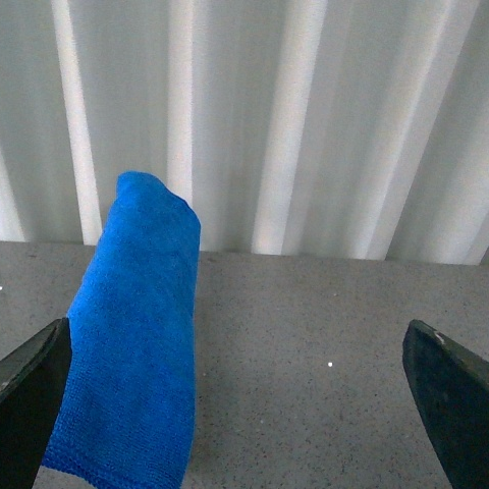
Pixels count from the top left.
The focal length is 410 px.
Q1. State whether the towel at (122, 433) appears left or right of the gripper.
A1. Left, judging by the image.

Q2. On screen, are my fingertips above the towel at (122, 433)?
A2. Yes.

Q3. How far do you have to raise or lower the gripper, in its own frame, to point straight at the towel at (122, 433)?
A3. Go 14.3 centimeters down.

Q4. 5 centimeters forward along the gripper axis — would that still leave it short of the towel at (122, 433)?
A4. yes

